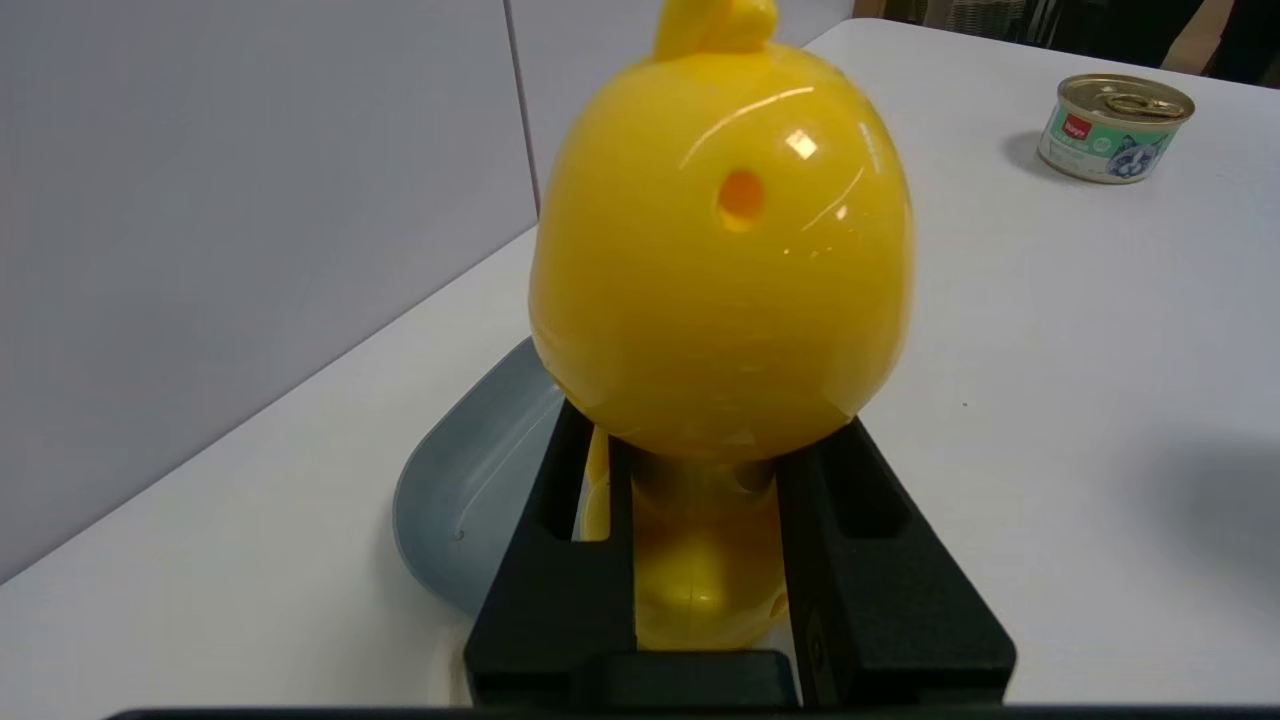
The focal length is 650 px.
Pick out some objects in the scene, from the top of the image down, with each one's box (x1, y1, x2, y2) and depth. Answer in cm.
1. tin can: [1038, 74, 1195, 184]; 34.1 cm
2. gray plastic tray: [392, 339, 563, 616]; 22.1 cm

